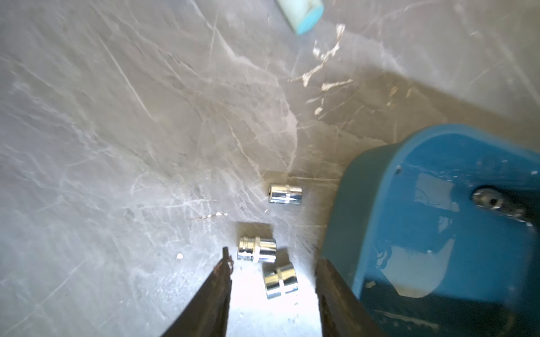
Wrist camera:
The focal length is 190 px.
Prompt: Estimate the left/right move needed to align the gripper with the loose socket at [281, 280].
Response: From here, 0.8 centimetres right.

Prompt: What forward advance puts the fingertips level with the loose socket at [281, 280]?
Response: 2.9 centimetres along the approach axis.

